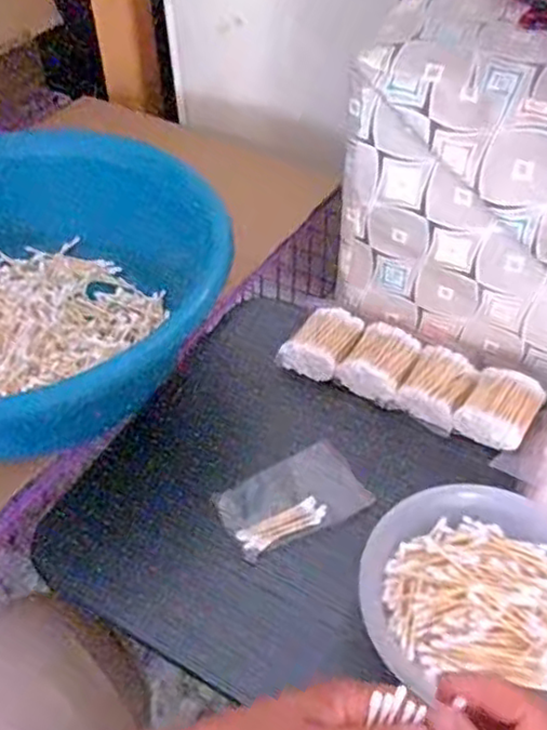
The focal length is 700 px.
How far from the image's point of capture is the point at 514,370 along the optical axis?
0.674m

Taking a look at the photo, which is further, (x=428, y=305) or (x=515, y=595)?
(x=428, y=305)

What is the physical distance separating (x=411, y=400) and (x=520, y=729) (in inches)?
14.27

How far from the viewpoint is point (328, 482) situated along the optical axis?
2.028 feet

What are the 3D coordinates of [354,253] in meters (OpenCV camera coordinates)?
(0.079, -0.110, 0.693)

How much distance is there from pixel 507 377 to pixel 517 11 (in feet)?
1.014

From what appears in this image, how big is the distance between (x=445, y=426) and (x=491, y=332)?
0.338 ft

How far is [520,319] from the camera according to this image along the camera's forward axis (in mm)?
648

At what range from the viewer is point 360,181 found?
0.624m

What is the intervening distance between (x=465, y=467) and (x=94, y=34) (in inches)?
36.59

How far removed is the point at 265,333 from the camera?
0.751 m

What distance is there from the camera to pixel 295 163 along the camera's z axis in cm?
109.1

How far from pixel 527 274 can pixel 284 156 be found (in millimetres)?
568

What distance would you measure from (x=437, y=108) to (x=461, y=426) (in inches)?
10.89

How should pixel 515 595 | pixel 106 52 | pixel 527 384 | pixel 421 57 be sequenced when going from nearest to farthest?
1. pixel 515 595
2. pixel 421 57
3. pixel 527 384
4. pixel 106 52

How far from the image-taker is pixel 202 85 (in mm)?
993

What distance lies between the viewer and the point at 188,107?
3.403ft

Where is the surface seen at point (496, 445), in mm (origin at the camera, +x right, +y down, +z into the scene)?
(198, 71, 630)

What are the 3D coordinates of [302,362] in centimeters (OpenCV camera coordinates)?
(2.8, -0.2, 69.0)

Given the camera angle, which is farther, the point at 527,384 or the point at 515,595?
the point at 527,384

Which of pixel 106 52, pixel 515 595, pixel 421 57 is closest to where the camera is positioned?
pixel 515 595

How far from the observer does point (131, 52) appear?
1169 millimetres

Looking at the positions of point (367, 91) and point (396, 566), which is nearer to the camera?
point (396, 566)
